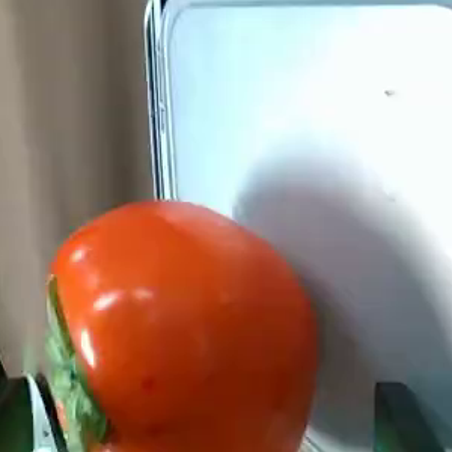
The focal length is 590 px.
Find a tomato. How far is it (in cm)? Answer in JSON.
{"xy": [183, 360], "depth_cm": 13.7}
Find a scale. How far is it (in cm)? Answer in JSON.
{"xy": [360, 119], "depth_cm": 14.2}
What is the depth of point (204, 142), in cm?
20.7
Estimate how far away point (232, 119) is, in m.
0.189
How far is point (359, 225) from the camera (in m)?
0.150
